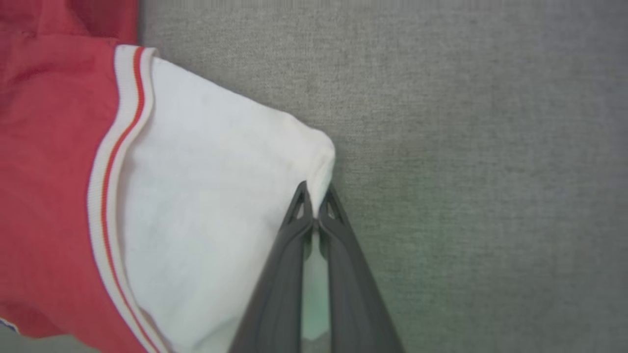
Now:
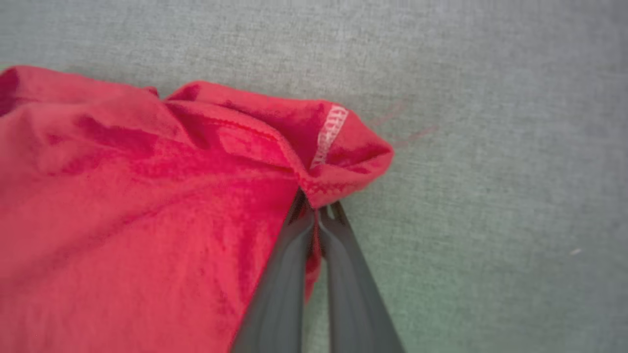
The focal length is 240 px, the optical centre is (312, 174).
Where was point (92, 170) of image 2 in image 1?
out of view
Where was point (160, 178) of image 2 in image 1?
out of view
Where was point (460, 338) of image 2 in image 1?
out of view
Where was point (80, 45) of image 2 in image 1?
out of view
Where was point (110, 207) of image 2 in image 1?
out of view
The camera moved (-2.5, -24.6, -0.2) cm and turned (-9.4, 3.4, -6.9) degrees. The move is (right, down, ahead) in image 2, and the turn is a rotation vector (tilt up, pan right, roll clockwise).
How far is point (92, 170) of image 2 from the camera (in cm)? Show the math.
Same point in image 1: out of view, so can't triangulate
Depth ≈ 11.0 cm
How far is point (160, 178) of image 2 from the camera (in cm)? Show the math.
Same point in image 1: out of view, so can't triangulate
Depth ≈ 11.0 cm
